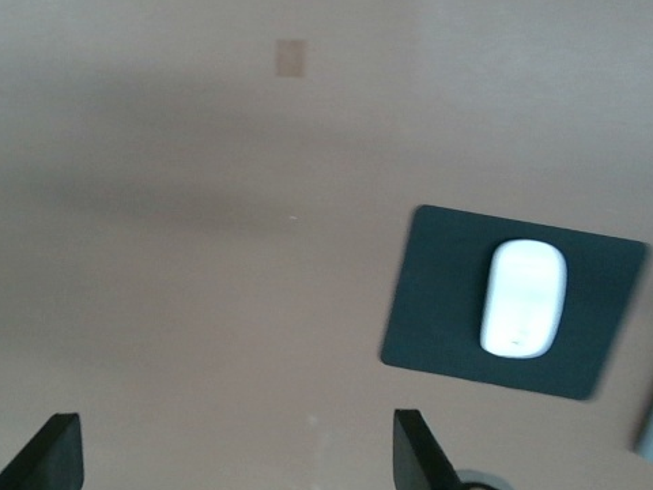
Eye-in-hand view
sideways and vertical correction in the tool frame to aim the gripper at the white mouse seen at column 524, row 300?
Right by 226 millimeters; down by 31 millimeters.
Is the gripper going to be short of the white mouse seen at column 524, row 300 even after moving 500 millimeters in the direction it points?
No.
